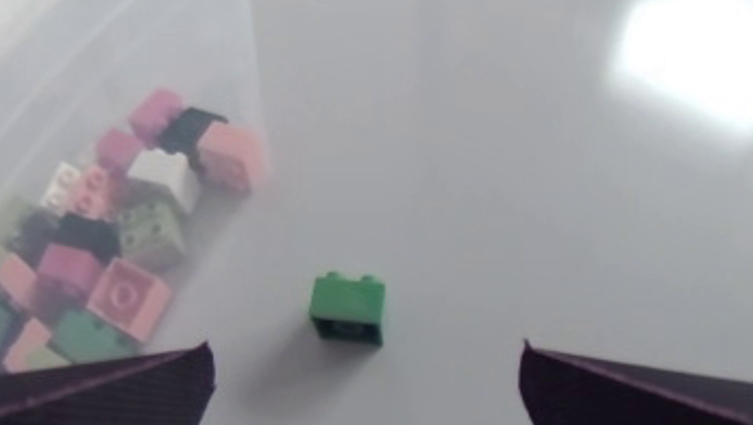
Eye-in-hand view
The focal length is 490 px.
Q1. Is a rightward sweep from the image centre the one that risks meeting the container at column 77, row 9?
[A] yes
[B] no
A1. B

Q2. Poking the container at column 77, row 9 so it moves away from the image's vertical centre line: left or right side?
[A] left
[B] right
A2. B

